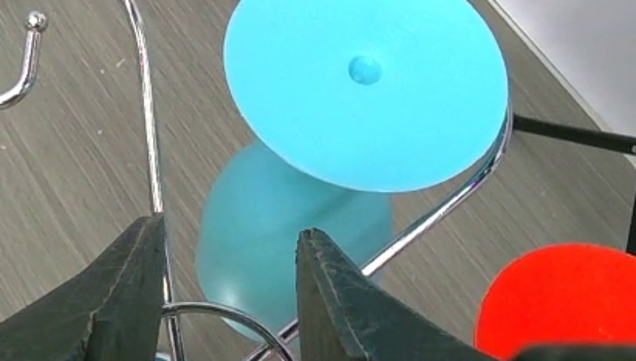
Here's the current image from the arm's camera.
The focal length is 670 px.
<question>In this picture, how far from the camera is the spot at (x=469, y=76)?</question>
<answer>186 mm</answer>
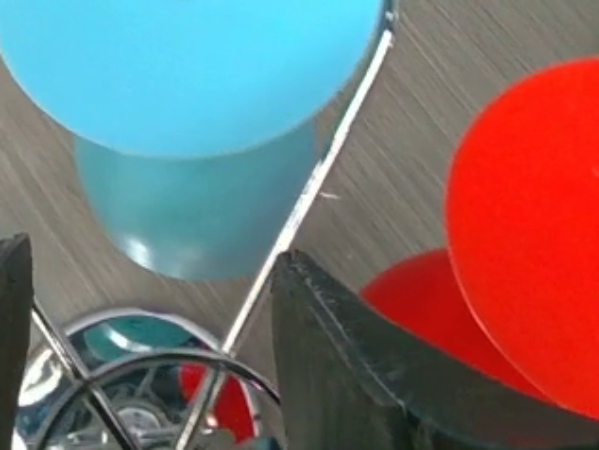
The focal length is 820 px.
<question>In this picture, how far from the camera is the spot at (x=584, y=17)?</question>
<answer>582 mm</answer>
